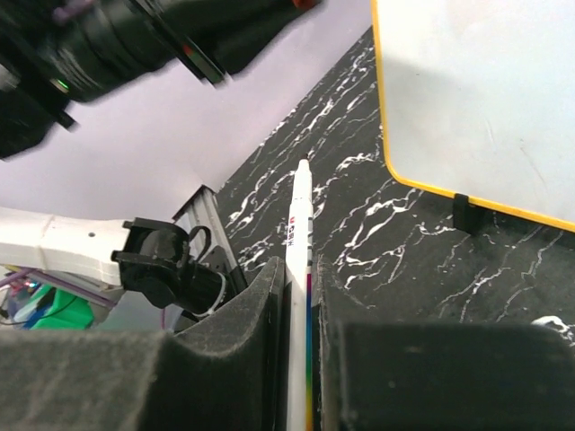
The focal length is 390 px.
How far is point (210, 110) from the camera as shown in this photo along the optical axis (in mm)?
730

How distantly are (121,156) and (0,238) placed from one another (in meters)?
0.31

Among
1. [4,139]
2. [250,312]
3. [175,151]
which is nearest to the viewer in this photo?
[250,312]

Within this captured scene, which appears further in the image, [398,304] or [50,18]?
[398,304]

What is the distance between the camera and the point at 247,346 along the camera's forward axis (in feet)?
0.22

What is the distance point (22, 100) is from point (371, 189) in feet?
1.09

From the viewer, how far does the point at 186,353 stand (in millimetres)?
42

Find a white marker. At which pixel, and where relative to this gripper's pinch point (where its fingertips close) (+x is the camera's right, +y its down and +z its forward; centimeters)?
(301,215), offset (0.1, -1.9, 0.7)

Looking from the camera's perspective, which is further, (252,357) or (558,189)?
(558,189)

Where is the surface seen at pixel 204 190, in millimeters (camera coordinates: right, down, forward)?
(-164, -49, 795)

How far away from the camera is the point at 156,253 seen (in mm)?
456

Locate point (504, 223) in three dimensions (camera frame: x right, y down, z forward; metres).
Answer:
(0.184, 0.006, 0.315)

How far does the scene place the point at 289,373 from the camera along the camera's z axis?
104mm

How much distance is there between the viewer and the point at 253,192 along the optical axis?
0.65 m

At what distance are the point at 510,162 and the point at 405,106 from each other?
0.11 meters

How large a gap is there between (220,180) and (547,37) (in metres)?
0.62

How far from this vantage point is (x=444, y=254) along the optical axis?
33.9 centimetres

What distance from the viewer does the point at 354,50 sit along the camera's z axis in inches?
26.84
